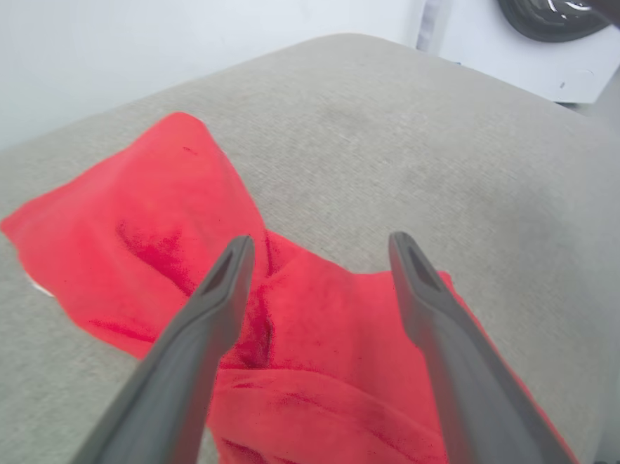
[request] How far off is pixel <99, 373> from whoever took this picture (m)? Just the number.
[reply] 0.183
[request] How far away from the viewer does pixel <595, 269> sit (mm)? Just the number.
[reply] 247
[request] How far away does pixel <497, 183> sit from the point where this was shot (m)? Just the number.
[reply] 0.296
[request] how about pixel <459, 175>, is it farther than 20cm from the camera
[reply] yep
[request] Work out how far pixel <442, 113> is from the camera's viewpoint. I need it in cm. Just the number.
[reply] 37.5
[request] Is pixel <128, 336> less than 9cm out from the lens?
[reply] nope
